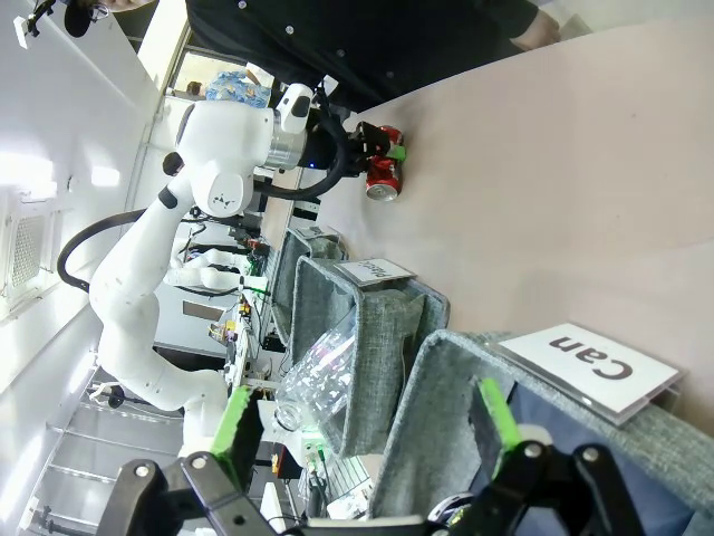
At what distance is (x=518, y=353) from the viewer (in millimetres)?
250

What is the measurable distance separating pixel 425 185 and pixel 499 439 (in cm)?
49.4

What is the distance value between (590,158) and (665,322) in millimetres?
156

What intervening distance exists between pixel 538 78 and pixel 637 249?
229mm

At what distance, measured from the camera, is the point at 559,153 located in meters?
0.330

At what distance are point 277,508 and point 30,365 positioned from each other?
309.1 centimetres

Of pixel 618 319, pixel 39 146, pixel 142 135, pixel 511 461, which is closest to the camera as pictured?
pixel 511 461

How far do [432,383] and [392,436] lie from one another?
0.195ft

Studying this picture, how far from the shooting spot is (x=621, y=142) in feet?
0.866

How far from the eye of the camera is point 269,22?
2.068 feet

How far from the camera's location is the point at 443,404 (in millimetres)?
356

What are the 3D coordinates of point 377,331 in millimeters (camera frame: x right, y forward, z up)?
(21, 426, -59)

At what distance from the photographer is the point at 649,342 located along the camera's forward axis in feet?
0.724

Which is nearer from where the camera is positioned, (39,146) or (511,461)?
(511,461)

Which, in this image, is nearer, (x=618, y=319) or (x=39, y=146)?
(x=618, y=319)

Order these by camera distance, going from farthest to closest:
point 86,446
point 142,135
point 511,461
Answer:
point 142,135 > point 86,446 > point 511,461

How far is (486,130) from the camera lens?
444mm

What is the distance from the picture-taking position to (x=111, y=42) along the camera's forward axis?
2734 millimetres

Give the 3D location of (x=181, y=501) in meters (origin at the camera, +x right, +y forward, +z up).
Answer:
(-0.046, 0.087, -0.059)

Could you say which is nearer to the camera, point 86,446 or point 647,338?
point 647,338

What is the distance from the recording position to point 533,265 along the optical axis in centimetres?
34.4

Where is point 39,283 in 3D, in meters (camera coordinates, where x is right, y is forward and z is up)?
(-2.682, 2.641, -0.061)

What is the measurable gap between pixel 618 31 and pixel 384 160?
1.384ft
